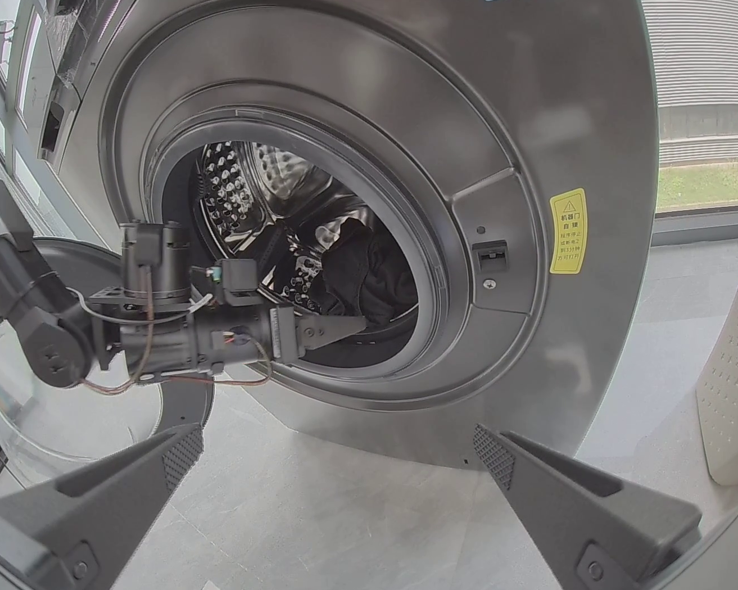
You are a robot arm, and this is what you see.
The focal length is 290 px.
### the camera and the point at (483, 121) more than 200 mm apart? Write 1 for yes and 0 for no.
0

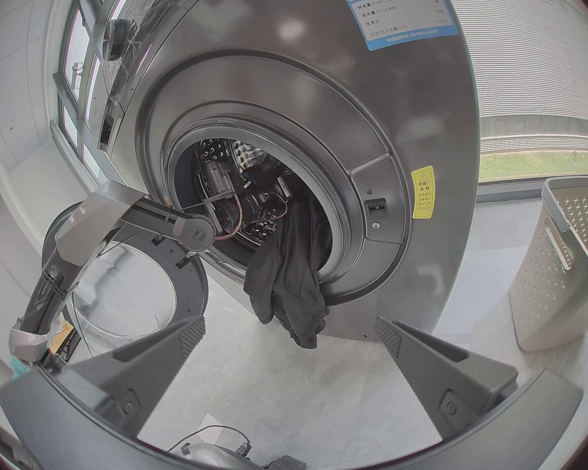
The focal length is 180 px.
### the camera and the point at (242, 297) more than 1000 mm apart? Write 1 for yes and 0 for no.
0

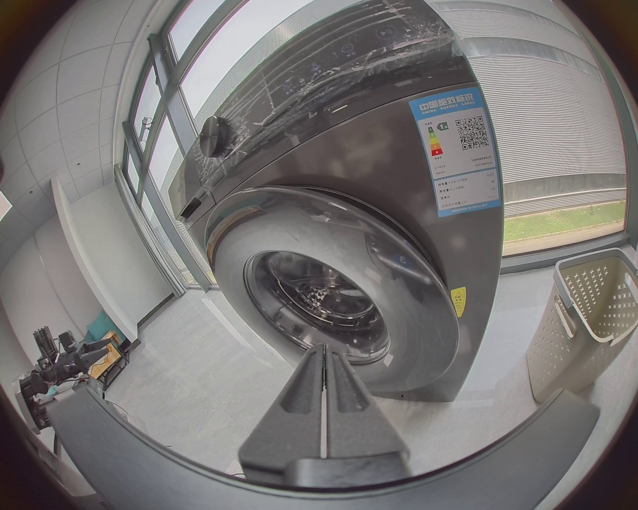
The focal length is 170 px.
### the camera and the point at (377, 139) more than 300 mm apart? Write 1 for yes and 0 for no.
0

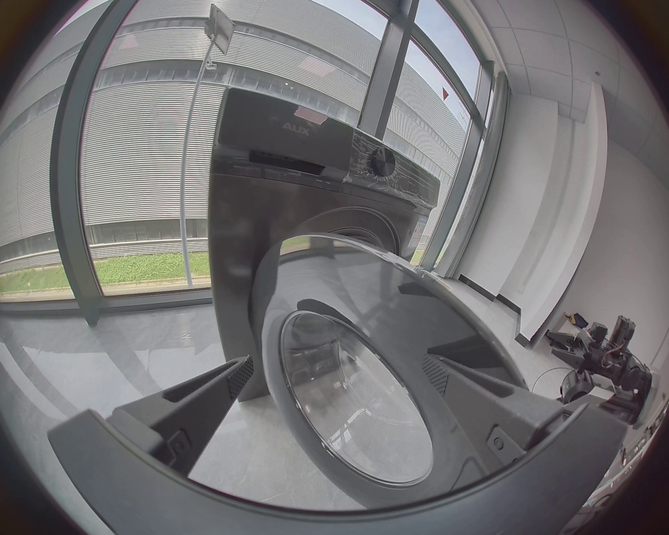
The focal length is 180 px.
### the camera and the point at (464, 188) more than 890 mm apart? Write 1 for yes and 0 for no.
1

